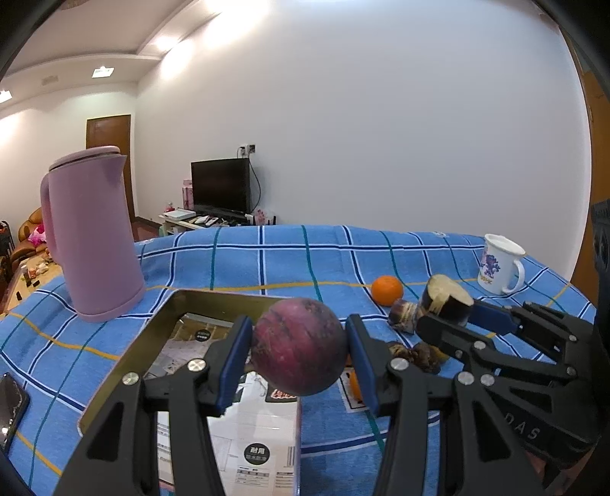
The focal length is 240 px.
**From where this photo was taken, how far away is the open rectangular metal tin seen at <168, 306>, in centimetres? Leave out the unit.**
22.0

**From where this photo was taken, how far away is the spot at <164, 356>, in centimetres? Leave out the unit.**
19.9

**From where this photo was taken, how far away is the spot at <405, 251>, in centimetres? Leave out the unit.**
40.5

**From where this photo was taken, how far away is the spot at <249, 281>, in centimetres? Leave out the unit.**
33.9

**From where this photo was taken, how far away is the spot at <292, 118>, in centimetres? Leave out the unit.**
142.9

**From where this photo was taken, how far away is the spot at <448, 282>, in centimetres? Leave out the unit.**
13.2

